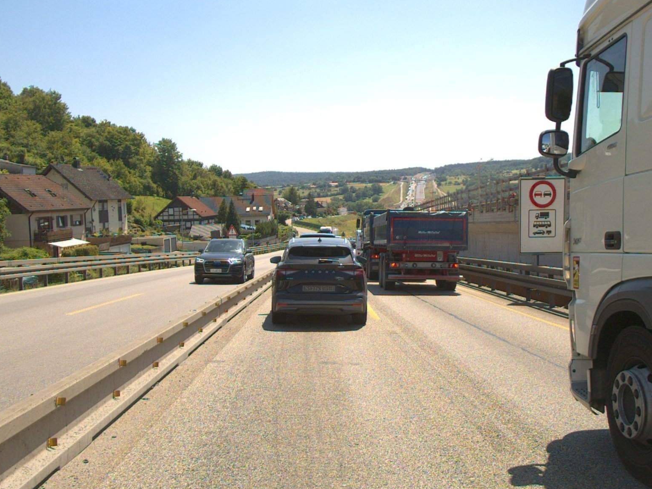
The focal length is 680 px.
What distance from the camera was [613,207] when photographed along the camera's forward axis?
191 inches

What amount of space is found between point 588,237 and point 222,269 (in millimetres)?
21691

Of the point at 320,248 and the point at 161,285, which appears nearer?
the point at 320,248

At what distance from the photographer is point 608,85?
16.6ft

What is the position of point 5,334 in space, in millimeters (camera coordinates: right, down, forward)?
(-5335, 1433, 11392)

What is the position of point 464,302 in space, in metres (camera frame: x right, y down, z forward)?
(3.62, 1.44, 17.93)

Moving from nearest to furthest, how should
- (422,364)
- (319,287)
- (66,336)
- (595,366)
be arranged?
(595,366)
(422,364)
(66,336)
(319,287)

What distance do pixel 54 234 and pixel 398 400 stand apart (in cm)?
7164

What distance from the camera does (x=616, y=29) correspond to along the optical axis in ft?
16.1

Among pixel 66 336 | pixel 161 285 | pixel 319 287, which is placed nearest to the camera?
pixel 66 336

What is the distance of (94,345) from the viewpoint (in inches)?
401

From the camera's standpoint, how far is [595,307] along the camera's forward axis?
5.14 m

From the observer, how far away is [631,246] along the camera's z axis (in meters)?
4.59

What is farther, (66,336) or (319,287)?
(319,287)

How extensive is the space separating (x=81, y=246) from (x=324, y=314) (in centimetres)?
6776

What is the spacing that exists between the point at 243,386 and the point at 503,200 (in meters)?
31.7

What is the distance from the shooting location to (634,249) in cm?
452

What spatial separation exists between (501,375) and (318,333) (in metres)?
4.24

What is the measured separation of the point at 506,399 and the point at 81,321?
9365mm

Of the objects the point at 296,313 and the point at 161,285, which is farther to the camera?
the point at 161,285

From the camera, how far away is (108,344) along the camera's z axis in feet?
34.0

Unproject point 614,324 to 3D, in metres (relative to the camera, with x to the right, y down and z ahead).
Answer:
(2.02, 0.53, 4.78)

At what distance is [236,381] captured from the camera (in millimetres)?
7562
